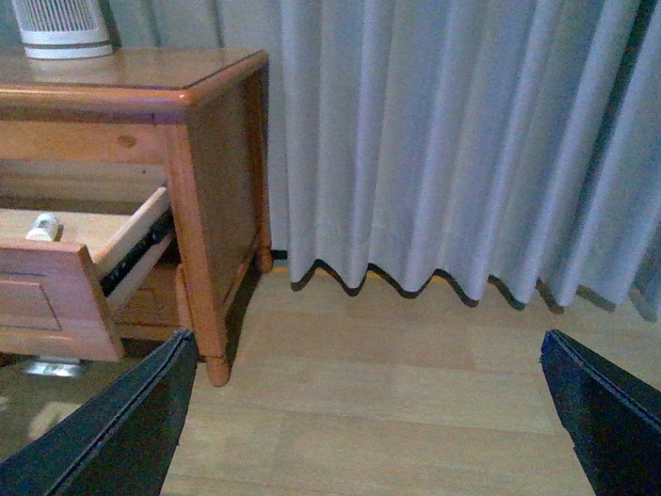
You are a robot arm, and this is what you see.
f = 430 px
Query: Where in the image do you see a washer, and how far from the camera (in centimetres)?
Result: I can't answer that: there isn't a washer in the photo.
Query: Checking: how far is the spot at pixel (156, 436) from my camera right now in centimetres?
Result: Somewhere near 8.1 cm.
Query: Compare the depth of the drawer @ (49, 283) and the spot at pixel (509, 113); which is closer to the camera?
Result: Looks like the drawer @ (49, 283).
